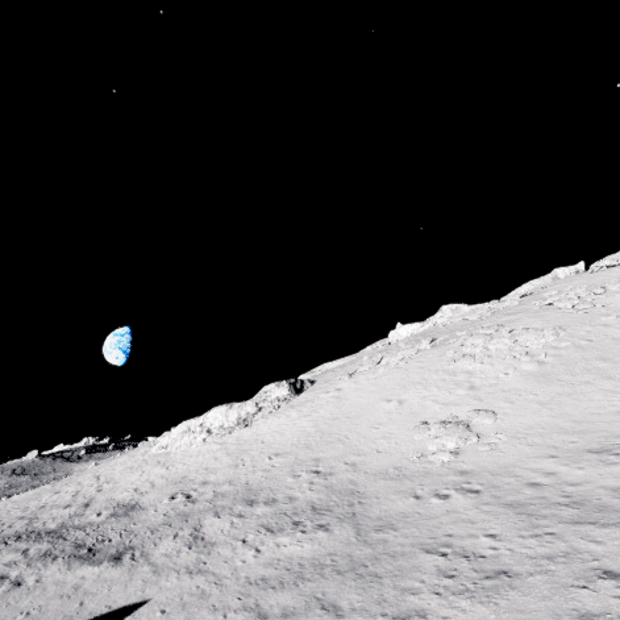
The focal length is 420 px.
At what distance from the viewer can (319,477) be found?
2136 centimetres

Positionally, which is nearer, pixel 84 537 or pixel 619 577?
pixel 619 577

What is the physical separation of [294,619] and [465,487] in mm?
8035

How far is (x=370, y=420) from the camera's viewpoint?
26.8m

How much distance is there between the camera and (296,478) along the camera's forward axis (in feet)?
72.5

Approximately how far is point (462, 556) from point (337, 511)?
21.5ft

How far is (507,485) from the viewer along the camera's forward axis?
15091 millimetres

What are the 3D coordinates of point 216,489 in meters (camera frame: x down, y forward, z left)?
(10.07, 24.06, 5.13)

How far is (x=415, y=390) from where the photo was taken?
28.8 m

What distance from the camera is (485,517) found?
13372mm

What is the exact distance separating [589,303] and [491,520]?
26.3 metres

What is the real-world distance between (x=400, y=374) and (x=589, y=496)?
67.6 ft

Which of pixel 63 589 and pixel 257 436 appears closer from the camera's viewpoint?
pixel 63 589

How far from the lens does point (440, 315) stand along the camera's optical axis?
50276 millimetres

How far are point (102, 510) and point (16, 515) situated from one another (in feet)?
37.6

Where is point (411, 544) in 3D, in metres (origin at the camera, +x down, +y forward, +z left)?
(7.44, 13.21, -3.24)

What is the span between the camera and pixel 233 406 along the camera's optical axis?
3693 cm

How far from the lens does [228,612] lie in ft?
40.5

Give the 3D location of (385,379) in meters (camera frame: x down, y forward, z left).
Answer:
(5.67, 33.46, -6.11)

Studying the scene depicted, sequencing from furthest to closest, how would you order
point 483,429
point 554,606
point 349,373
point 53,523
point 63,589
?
1. point 349,373
2. point 53,523
3. point 483,429
4. point 63,589
5. point 554,606

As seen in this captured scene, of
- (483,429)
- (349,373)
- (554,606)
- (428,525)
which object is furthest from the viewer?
(349,373)

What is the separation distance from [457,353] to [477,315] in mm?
10574

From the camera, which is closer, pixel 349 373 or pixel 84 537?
pixel 84 537
